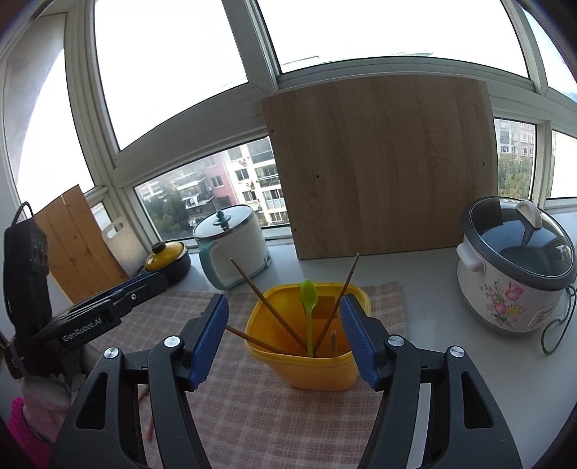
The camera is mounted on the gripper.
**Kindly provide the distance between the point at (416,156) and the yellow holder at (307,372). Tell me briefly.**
~17.5 in

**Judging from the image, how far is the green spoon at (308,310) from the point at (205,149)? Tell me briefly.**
Roughly 20.3 in.

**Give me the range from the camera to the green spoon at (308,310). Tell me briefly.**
Roughly 11.3 in from the viewpoint.

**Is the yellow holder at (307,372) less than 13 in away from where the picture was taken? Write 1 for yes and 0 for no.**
1

